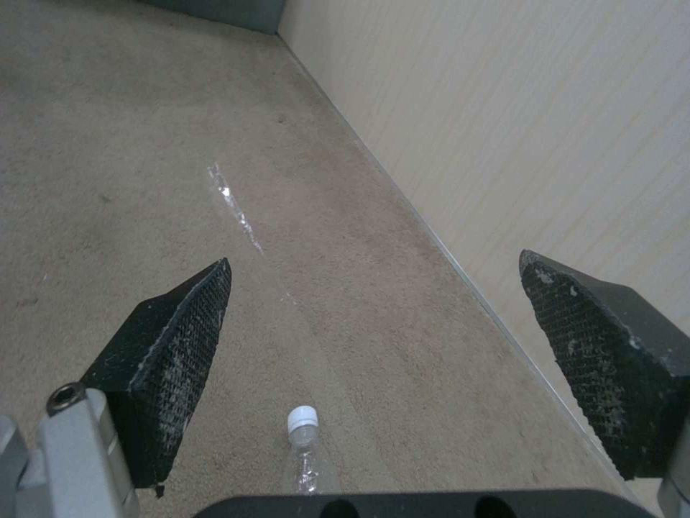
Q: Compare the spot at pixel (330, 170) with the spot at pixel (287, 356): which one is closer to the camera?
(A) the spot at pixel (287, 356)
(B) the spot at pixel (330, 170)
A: (A)
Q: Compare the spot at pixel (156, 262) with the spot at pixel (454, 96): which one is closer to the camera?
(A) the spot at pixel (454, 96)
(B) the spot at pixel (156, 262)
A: (B)
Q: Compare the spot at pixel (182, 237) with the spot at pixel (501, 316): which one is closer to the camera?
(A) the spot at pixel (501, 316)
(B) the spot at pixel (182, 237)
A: (B)
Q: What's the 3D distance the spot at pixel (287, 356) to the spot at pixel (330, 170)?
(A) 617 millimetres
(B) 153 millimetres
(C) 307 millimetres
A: (C)
